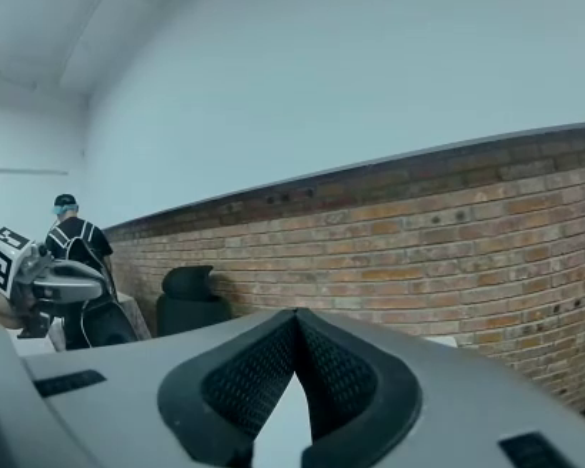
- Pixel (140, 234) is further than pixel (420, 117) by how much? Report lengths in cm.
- 104.8 cm
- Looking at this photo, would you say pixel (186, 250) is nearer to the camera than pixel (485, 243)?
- no
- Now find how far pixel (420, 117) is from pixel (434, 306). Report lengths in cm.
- 65.6 cm
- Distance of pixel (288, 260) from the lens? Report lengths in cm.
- 95.8 cm
